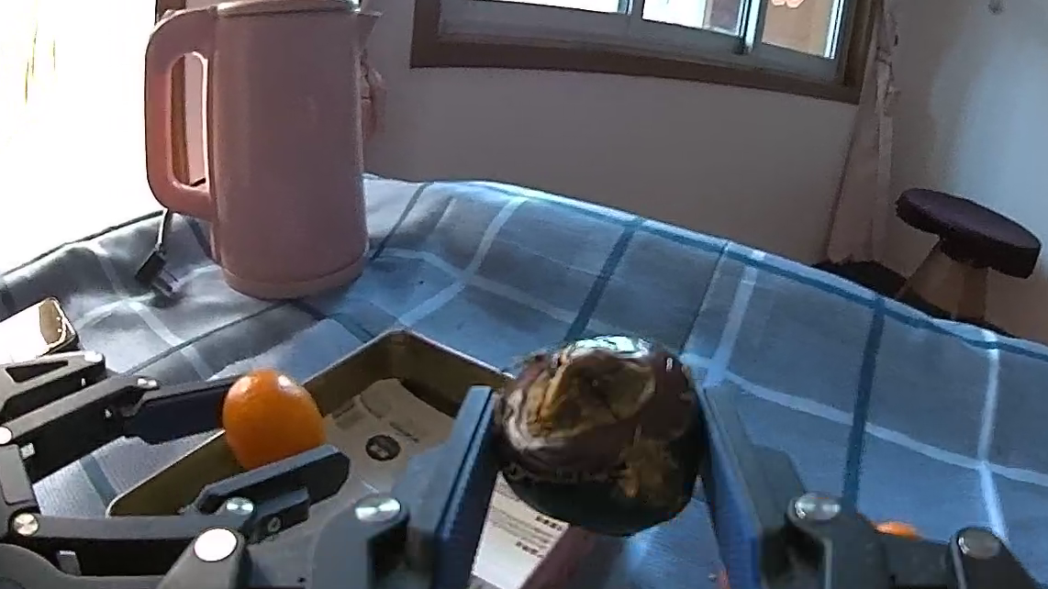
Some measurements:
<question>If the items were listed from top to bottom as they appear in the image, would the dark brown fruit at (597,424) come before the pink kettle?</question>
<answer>No.</answer>
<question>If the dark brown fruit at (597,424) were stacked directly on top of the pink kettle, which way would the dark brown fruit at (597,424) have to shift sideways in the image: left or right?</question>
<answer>Left.</answer>
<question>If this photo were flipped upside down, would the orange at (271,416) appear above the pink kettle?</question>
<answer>Yes.</answer>
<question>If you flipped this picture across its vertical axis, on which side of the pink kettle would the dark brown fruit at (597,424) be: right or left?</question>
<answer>Left.</answer>
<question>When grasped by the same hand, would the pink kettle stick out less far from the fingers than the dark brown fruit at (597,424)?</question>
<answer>No.</answer>
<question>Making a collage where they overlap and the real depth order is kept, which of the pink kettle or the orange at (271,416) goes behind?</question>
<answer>The pink kettle.</answer>
